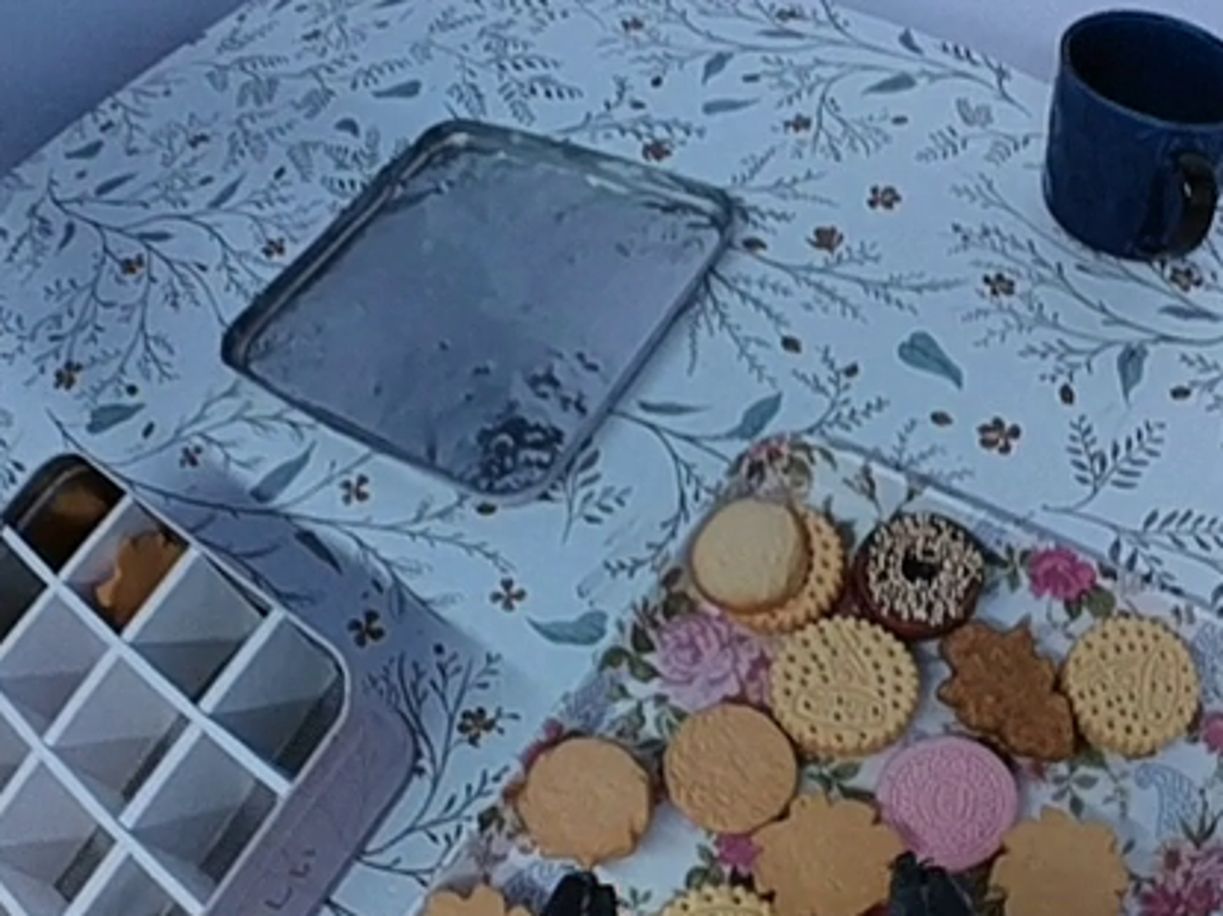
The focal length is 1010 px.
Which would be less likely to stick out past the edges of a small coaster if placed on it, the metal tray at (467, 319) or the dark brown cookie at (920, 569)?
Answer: the dark brown cookie
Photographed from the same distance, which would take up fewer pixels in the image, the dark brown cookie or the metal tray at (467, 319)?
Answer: the dark brown cookie
